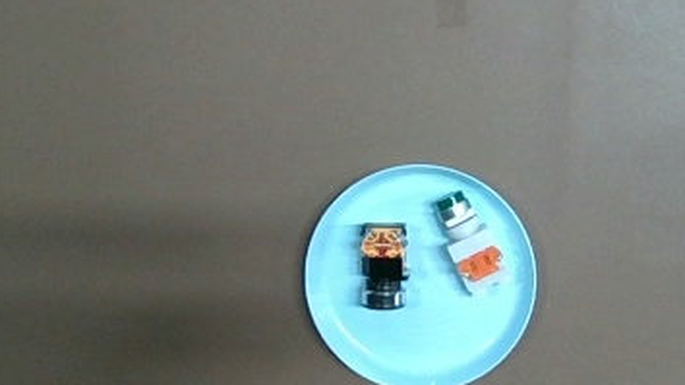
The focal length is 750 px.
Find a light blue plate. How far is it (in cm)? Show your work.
Position in the image: (447, 337)
Edge pixels: (304, 278), (535, 278)
Span in pixels = 535 - 304 = 231 px
Actual span ≈ 18.5 cm
Distance from the camera = focal length · actual span / span in pixels = 750 · 18.5 / 231 = 60.1 cm
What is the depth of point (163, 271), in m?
0.621
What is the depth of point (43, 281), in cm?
62.7
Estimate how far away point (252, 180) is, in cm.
61.1
